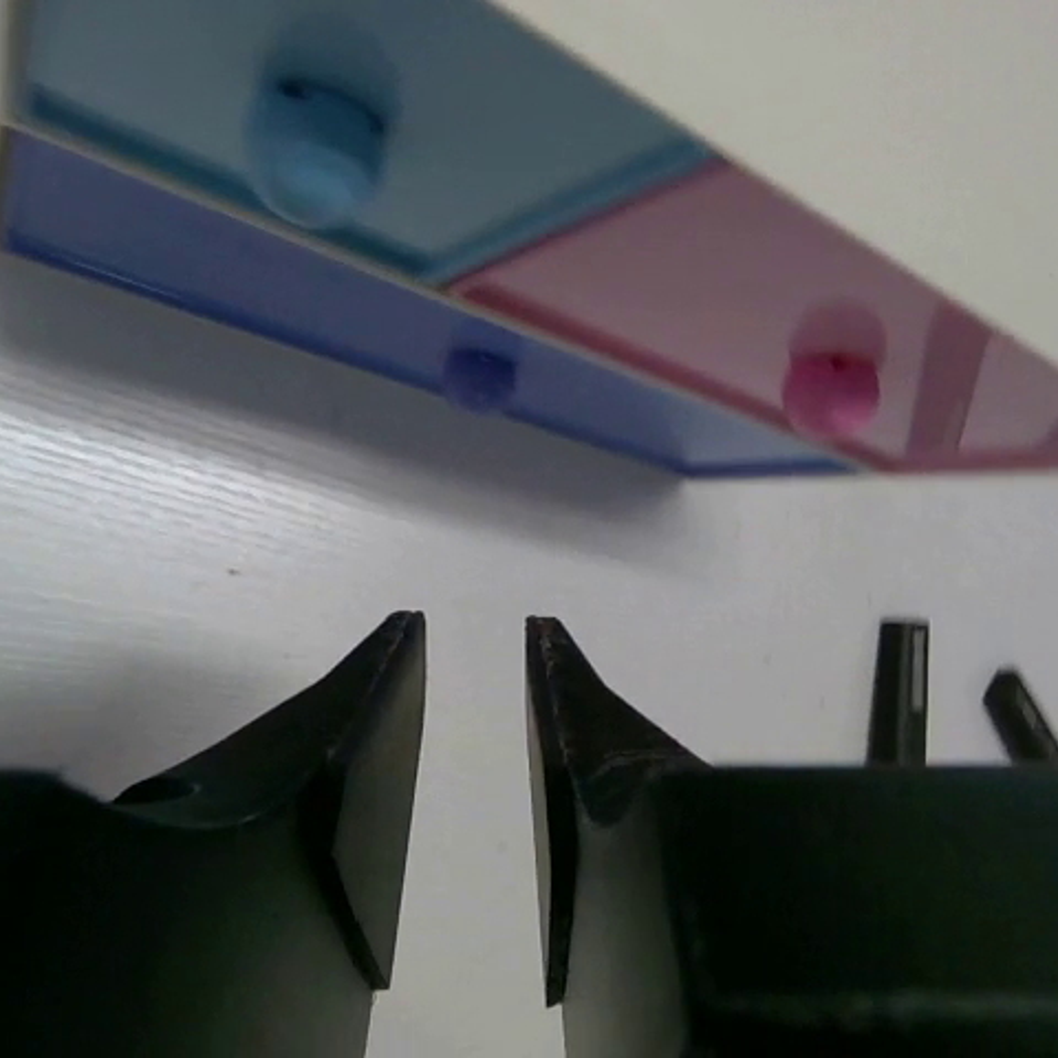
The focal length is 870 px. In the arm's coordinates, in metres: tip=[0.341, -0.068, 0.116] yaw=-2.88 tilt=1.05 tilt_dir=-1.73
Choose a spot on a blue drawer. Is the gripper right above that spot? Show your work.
Blue drawer: pixel (76, 214)
Spot straight below the gripper: (264, 608)
Error right in the image ≈ -0.055 m
Error up in the image ≈ 0.081 m
Image right, in the arm's axes = (cos(yaw), sin(yaw)) = (cos(-2.88), sin(-2.88)) = (-0.966, -0.259)
Image up, in the arm's axes = (-sin(yaw), cos(yaw)) = (0.259, -0.966)
Move = error right × image right + error up × image up = -0.055 × (-0.966, -0.259) + 0.081 × (0.259, -0.966) = (0.074, -0.064) m
Target = tip + move = (0.341, -0.068) + (0.074, -0.064) = (0.415, -0.132) m
Distance to move = √(0.074² + (-0.064)²) = 0.098 m
Lined up (within 0.02 m)? 0.098 ≥ 0.02, so no
